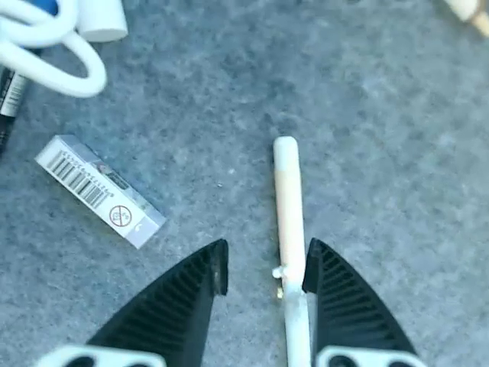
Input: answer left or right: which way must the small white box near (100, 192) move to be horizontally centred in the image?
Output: right
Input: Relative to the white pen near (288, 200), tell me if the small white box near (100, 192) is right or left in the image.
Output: left
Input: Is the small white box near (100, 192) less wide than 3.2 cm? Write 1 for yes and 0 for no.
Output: 1
